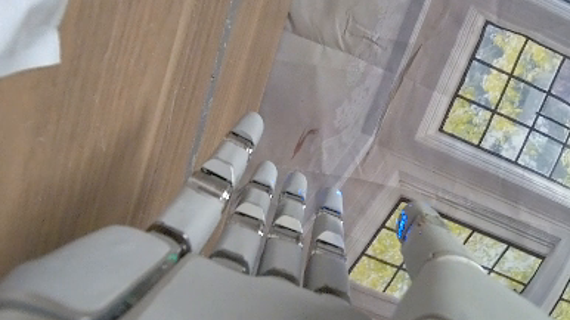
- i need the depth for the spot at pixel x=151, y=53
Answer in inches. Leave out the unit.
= 7.5
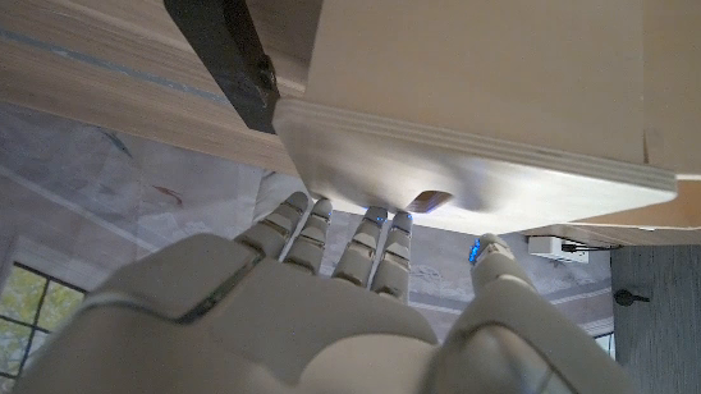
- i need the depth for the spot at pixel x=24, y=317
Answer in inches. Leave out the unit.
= 18.2
